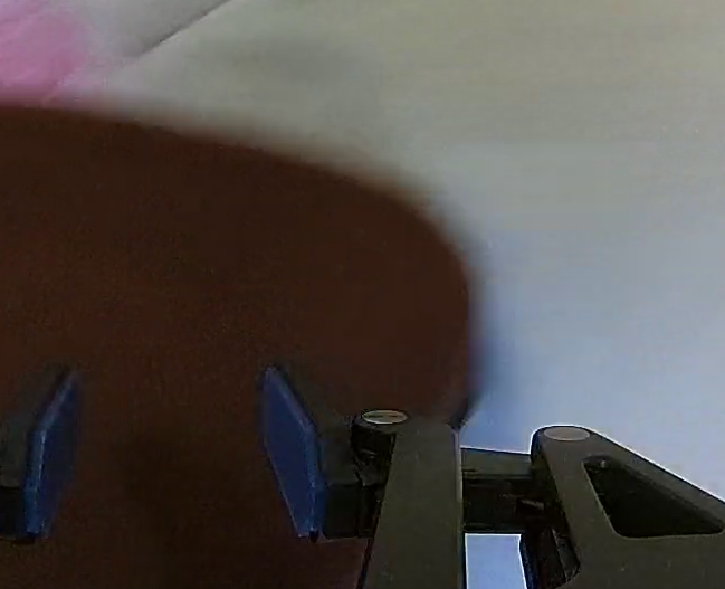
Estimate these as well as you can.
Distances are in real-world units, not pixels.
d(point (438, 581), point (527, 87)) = 6.8 inches
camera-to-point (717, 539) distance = 3.0 inches
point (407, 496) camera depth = 3.4 inches
